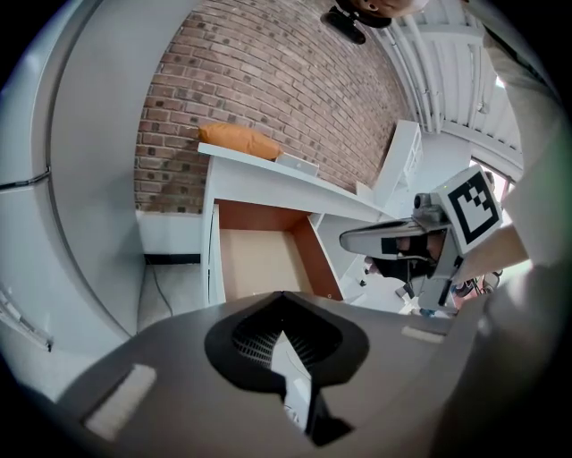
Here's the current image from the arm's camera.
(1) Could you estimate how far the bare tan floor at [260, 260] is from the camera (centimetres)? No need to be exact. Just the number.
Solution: 38
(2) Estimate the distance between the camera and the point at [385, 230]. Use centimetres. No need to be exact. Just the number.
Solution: 13
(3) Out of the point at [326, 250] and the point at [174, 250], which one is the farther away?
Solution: point at [326, 250]
